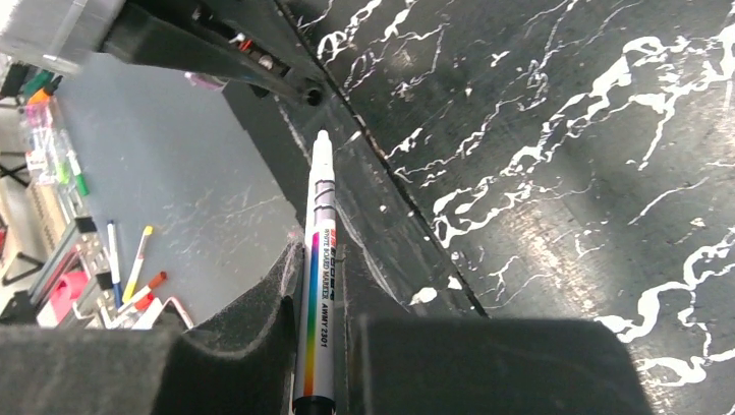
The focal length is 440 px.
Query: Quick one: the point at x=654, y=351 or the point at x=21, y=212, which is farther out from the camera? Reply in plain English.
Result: From the camera's viewpoint, the farther of the point at x=21, y=212 and the point at x=654, y=351 is the point at x=21, y=212.
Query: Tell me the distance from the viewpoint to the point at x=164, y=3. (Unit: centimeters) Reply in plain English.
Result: Seen from the camera, the point at x=164, y=3 lies at a depth of 16.9 centimetres.
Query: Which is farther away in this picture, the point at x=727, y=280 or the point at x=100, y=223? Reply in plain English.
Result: Looking at the point at x=727, y=280 and the point at x=100, y=223, the one further back is the point at x=100, y=223.
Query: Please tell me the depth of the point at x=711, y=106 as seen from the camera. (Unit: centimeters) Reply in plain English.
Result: The point at x=711, y=106 lies at roughly 29.3 centimetres from the camera.
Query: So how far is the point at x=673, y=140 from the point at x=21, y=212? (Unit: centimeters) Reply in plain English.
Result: Measured in 3D, the distance from the point at x=673, y=140 to the point at x=21, y=212 is 234.9 centimetres.
